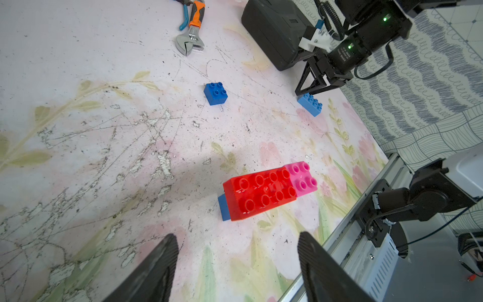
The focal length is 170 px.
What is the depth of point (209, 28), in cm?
40.4
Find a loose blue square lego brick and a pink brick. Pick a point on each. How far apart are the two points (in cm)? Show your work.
Loose blue square lego brick: at (215, 93), depth ≈ 30.2 cm
Pink brick: at (301, 177), depth ≈ 17.5 cm
Gap across the image ≈ 15.9 cm
Depth gap = 30.2 - 17.5 = 12.7 cm
Total distance = √(gap across the image² + depth gap²) = √(15.9² + 12.7²) = 20.3 cm
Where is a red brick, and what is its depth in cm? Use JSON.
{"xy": [258, 193], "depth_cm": 14.7}
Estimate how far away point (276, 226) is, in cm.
27.2
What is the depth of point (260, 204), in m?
0.140
